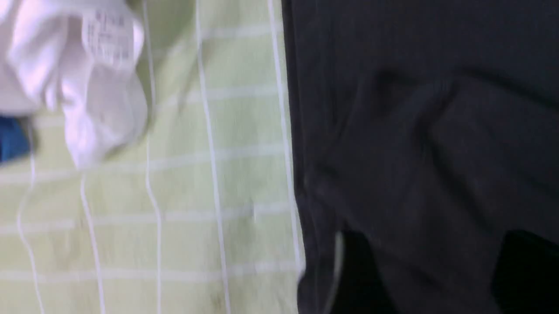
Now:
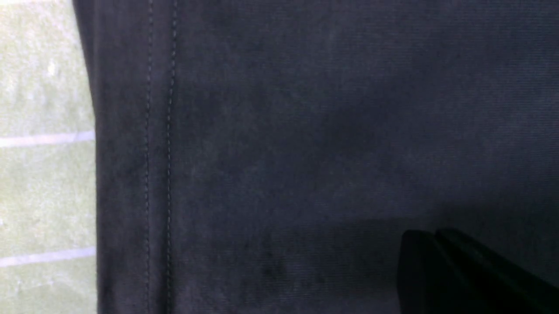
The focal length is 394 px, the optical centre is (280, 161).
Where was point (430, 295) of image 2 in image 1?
on the gripper
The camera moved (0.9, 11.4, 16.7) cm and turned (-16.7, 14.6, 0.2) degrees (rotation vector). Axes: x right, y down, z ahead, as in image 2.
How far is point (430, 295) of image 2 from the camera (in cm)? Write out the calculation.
Match in image 1: it moves with the camera, so can't triangulate
Depth by eye ≈ 8.7 cm
